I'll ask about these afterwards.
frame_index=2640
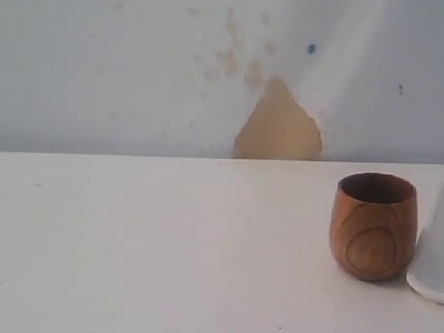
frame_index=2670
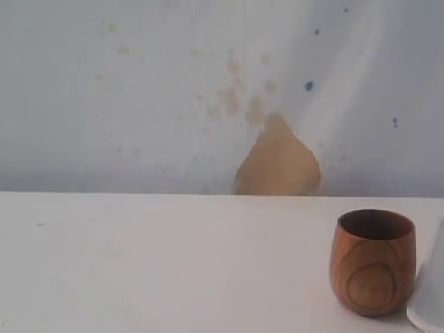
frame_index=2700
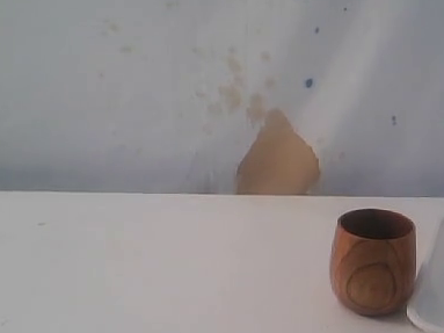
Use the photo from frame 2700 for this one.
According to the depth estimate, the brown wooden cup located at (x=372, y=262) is 399 mm from the camera.
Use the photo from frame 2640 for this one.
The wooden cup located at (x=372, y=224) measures 61 mm across.
